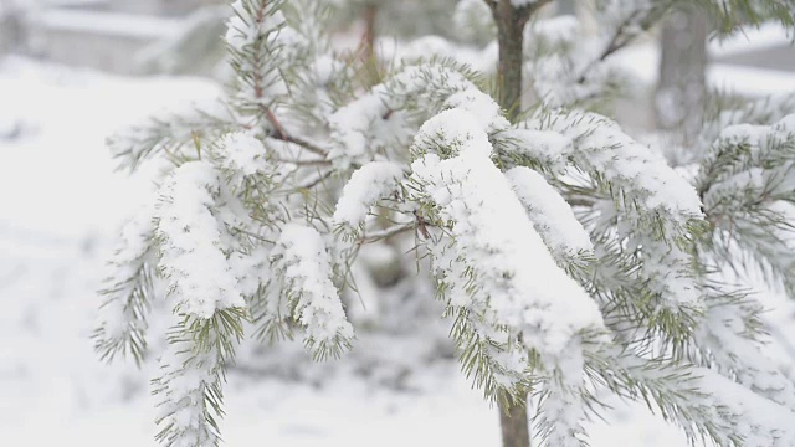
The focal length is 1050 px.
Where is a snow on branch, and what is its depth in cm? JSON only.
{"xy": [406, 111], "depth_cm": 124.5}
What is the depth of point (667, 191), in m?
1.002
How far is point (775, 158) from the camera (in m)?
1.157
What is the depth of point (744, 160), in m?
1.184
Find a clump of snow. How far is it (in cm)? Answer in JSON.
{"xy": [496, 247], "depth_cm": 83.9}
